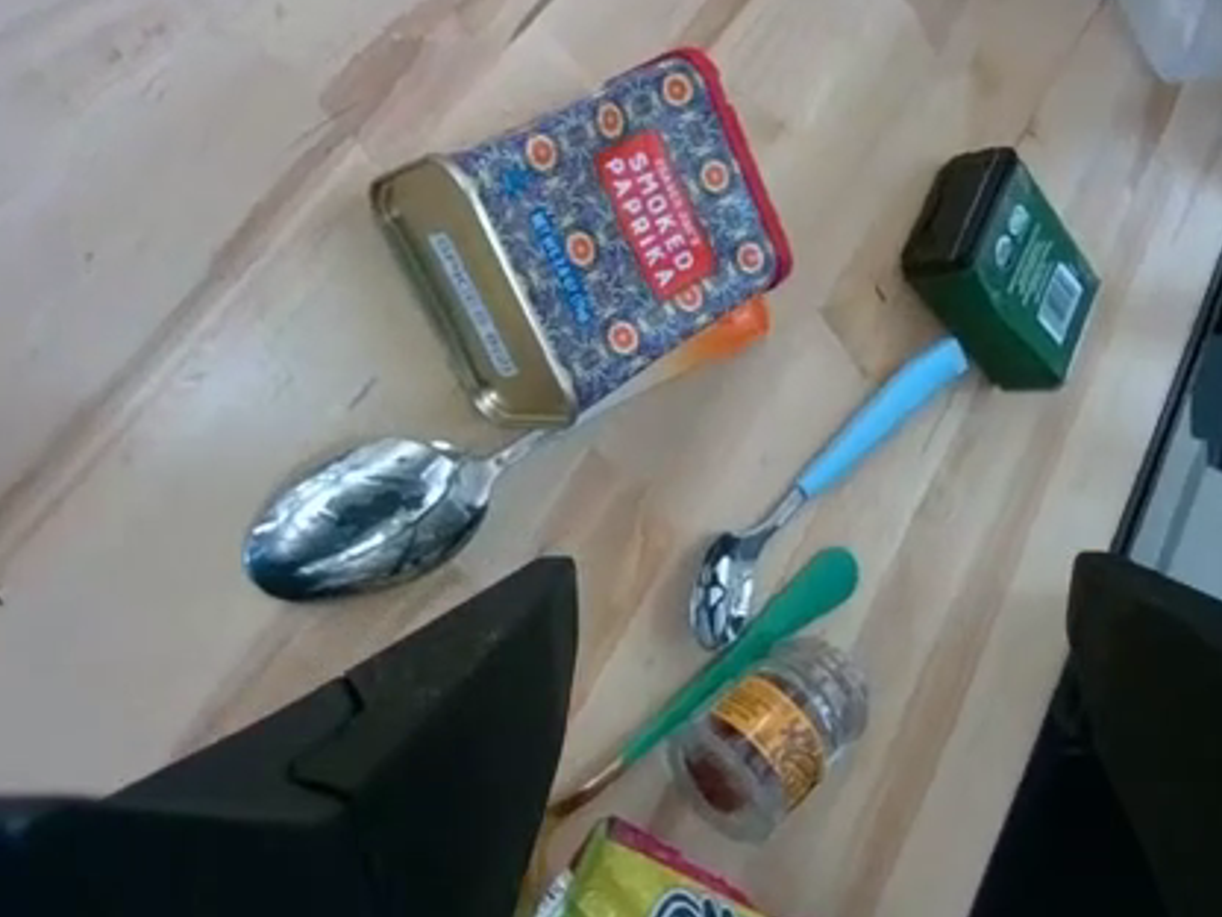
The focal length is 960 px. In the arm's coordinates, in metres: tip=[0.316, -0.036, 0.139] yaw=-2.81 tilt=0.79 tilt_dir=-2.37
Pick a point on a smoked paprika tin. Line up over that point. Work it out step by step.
Smoked paprika tin: at (588, 236)
Spot straight below the gripper: (359, 494)
Offset right in the image: about 0.039 m
Offset up in the image: about 0.058 m
Image right, in the arm's axes = (cos(yaw), sin(yaw)) = (cos(-2.81), sin(-2.81)) = (-0.946, -0.326)
Image up, in the arm's axes = (-sin(yaw), cos(yaw)) = (0.326, -0.946)
Move = offset right * image right + offset up * image up = 0.039 * (-0.946, -0.326) + 0.058 * (0.326, -0.946) = (-0.018, -0.068) m
Goal = tip + move = (0.316, -0.036) + (-0.018, -0.068) = (0.298, -0.104) m
Length of the move = sqrt((-0.018)^2 + (-0.068)^2) = 0.070 m
Lined up before the move (within 0.02 m)? 0.070 >= 0.02, so no
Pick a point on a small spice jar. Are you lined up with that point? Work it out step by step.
Small spice jar: at (756, 750)
Spot straight below the gripper: (359, 494)
Offset right in the image: about 0.098 m
Offset up in the image: about -0.077 m
Image right, in the arm's axes = (cos(yaw), sin(yaw)) = (cos(-2.81), sin(-2.81)) = (-0.946, -0.326)
Image up, in the arm's axes = (-sin(yaw), cos(yaw)) = (0.326, -0.946)
Move = offset right * image right + offset up * image up = 0.098 * (-0.946, -0.326) + (-0.077) * (0.326, -0.946) = (-0.118, 0.041) m
Goal = tip + move = (0.316, -0.036) + (-0.118, 0.041) = (0.198, 0.005) m
Length of the move = sqrt((-0.118)^2 + 0.041^2) = 0.125 m
Lined up (within 0.02 m)? 0.125 >= 0.02, so no
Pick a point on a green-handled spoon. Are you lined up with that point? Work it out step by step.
Green-handled spoon: at (815, 592)
Spot straight below the gripper: (359, 494)
Offset right in the image: about 0.156 m
Offset up in the image: about -0.046 m
Image right, in the arm's axes = (cos(yaw), sin(yaw)) = (cos(-2.81), sin(-2.81)) = (-0.946, -0.326)
Image up, in the arm's axes = (-sin(yaw), cos(yaw)) = (0.326, -0.946)
Move = offset right * image right + offset up * image up = 0.156 * (-0.946, -0.326) + (-0.046) * (0.326, -0.946) = (-0.163, -0.007) m
Goal = tip + move = (0.316, -0.036) + (-0.163, -0.007) = (0.153, -0.043) m
Length of the move = sqrt((-0.163)^2 + (-0.007)^2) = 0.163 m
Lined up (within 0.02 m)? 0.163 >= 0.02, so no
